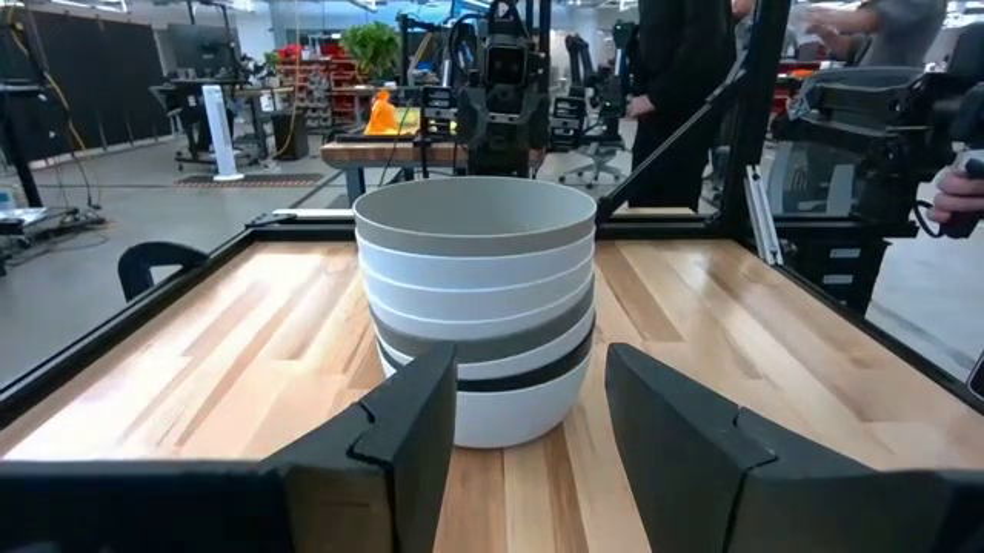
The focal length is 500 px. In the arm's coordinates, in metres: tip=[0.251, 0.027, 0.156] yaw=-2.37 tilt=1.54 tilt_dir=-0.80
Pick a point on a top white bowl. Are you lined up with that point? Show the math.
Top white bowl: at (463, 215)
Where the gripper would land if lowered straight down: below the picture
Gap right in the picture ≈ -0.036 m
Gap up in the picture ≈ 0.292 m
Picture right, in the arm's axes = (cos(yaw), sin(yaw)) = (cos(-2.37), sin(-2.37)) = (-0.717, -0.697)
Picture up, in the arm's axes = (-sin(yaw), cos(yaw)) = (0.697, -0.717)
Move = gap right × picture right + gap up × picture up = -0.036 × (-0.717, -0.697) + 0.292 × (0.697, -0.717) = (0.229, -0.184) m
Target = tip + move = (0.251, 0.027) + (0.229, -0.184) = (0.480, -0.157) m
Distance to move = √(0.229² + (-0.184)²) = 0.294 m
Lined up (within 0.02 m)? 0.294 ≥ 0.02, so no
